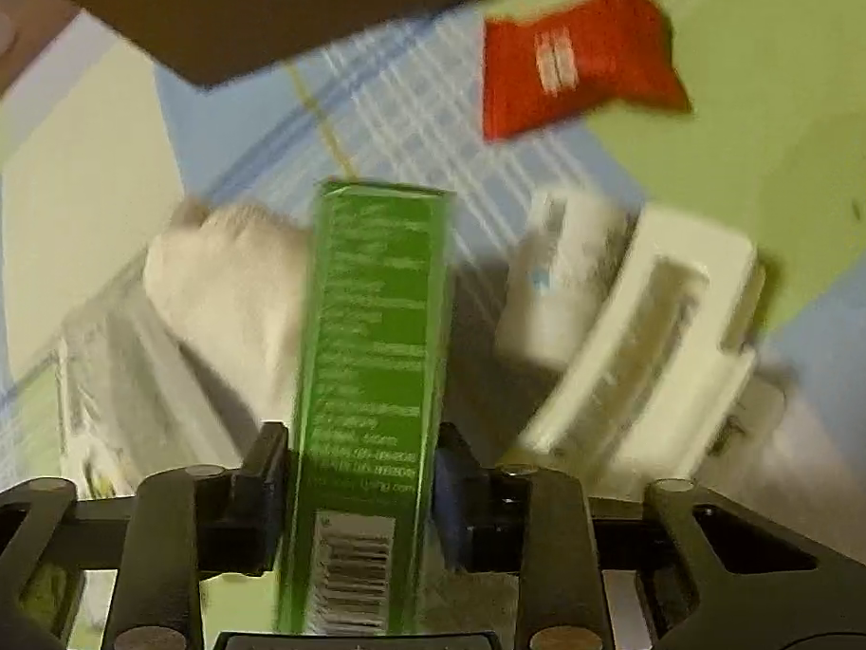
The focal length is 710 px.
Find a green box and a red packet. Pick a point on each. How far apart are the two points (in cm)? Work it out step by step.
Green box: at (377, 300), depth ~ 12.9 cm
Red packet: at (598, 51), depth ~ 19.4 cm
Gap in the image plane ~ 9.7 cm
Depth gap = 19.4 - 12.9 = 6.5 cm
Straight-line distance = sqrt(gap in the image plane**2 + depth gap**2) = sqrt(9.7**2 + 6.5**2) = 11.7 cm
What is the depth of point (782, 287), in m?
0.161
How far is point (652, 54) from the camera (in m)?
0.193
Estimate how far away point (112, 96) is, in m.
0.378
